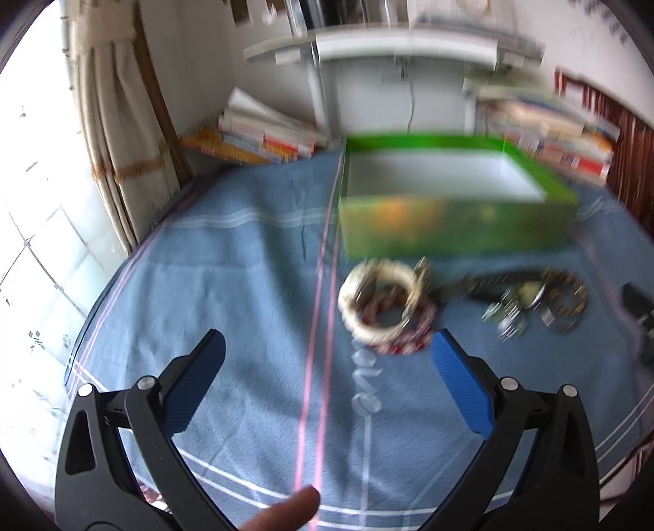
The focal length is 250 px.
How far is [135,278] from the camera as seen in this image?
0.30m

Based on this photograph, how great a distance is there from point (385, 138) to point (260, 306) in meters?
0.30

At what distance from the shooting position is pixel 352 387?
0.547 ft

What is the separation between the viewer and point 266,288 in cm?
24.9

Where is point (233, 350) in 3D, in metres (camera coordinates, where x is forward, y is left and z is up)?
(0.205, 0.084, -0.082)

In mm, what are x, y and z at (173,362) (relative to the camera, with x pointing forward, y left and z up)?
(74, 56, -38)

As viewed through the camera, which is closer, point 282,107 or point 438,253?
point 438,253

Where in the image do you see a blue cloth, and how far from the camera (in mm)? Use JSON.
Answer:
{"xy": [245, 286], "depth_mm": 259}

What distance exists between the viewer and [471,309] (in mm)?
194

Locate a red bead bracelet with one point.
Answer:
(409, 341)

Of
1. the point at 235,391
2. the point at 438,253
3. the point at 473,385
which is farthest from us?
the point at 438,253

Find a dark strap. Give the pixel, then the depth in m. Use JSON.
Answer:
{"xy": [497, 282], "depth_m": 0.176}

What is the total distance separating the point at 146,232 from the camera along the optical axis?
389 millimetres

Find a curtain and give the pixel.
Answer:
[110,135]

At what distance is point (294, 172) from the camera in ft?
1.46

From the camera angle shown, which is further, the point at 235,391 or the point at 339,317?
the point at 339,317

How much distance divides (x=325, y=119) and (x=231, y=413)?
0.56 metres

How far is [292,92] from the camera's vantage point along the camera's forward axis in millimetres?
515

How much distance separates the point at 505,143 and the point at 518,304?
0.965 ft

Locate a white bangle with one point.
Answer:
(378, 302)

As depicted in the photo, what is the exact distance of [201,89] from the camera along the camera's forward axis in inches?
19.59

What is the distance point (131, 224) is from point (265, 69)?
1.529ft

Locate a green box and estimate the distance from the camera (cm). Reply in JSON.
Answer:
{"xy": [450, 229], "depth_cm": 21.5}
